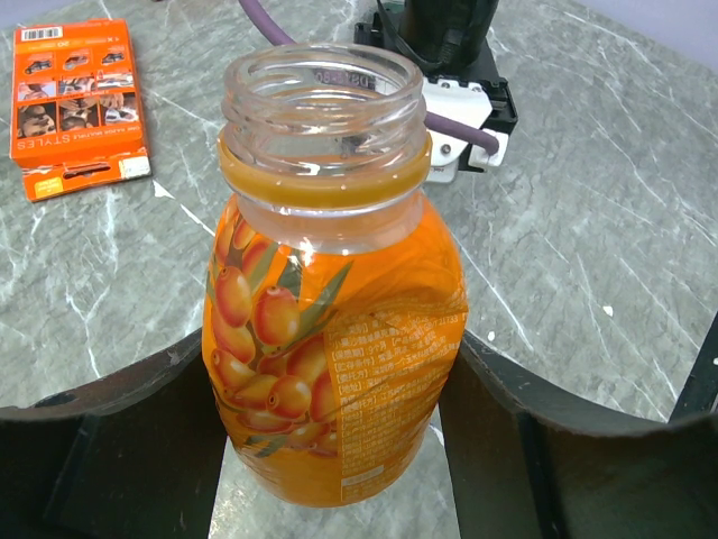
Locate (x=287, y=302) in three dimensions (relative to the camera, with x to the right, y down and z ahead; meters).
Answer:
(-0.012, 0.005, 0.079)

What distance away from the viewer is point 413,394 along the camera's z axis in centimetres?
10.1

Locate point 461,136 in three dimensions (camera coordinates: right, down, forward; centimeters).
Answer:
(5.5, -7.2, 23.2)

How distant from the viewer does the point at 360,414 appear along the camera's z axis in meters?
0.096

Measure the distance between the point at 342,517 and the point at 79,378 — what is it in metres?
0.194

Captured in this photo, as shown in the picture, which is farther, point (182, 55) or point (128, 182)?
point (182, 55)

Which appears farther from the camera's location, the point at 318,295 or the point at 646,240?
the point at 646,240

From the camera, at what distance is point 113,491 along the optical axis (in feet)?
0.227

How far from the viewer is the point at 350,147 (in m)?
0.071

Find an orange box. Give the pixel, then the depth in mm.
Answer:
(79, 107), 375 mm

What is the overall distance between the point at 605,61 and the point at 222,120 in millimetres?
465

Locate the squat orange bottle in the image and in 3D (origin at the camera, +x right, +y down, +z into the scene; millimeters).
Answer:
[331, 338], at (-5, 13, 84)

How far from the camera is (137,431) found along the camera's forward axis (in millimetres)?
76

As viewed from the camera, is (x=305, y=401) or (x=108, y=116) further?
(x=108, y=116)

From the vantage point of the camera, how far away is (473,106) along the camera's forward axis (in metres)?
0.253

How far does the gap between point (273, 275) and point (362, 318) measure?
1.9 centimetres

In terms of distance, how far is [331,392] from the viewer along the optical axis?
0.090 metres

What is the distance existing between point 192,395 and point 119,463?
3.0 centimetres

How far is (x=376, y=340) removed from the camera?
0.089 m
